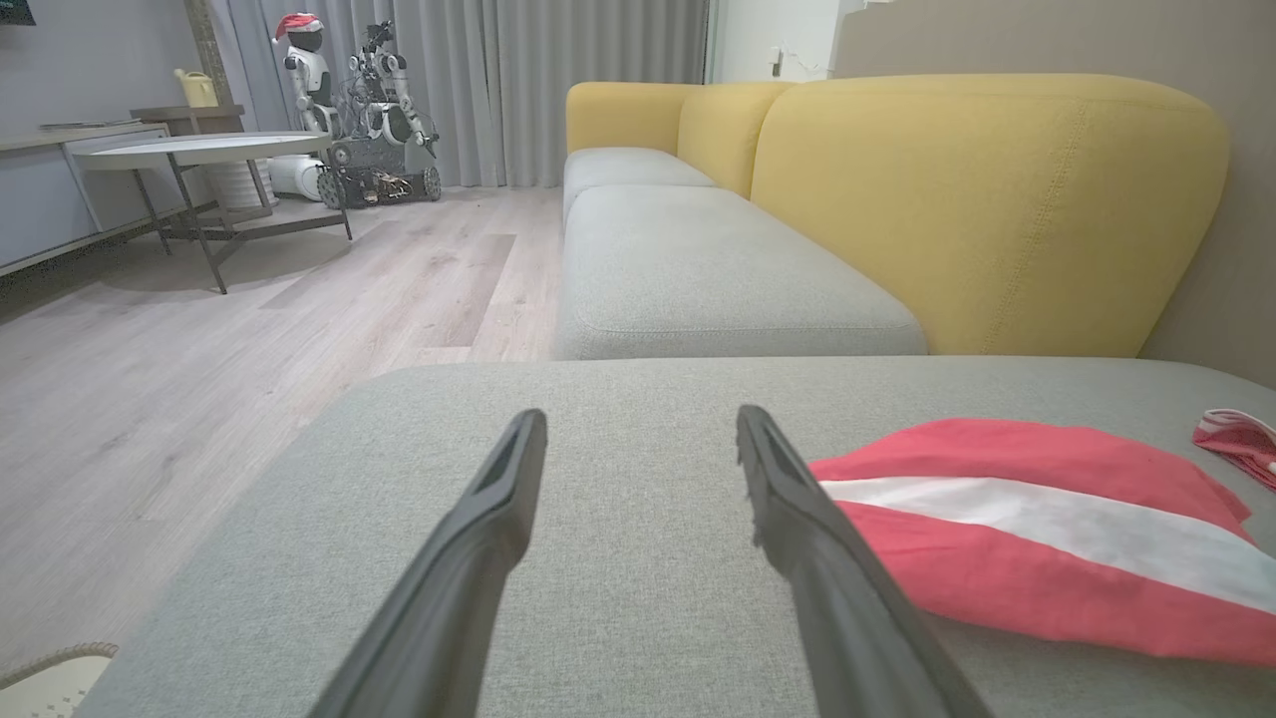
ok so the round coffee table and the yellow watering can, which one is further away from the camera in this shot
the yellow watering can
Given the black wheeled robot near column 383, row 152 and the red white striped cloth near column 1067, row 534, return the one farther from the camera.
the black wheeled robot
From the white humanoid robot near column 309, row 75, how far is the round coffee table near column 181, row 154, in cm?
186.1 centimeters
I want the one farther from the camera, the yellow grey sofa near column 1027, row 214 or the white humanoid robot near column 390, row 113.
the white humanoid robot
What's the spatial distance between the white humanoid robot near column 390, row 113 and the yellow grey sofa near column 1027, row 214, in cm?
331.6 centimeters
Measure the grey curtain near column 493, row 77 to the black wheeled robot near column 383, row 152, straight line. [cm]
92.8 centimeters
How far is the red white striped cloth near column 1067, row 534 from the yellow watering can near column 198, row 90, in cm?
339.6 centimeters
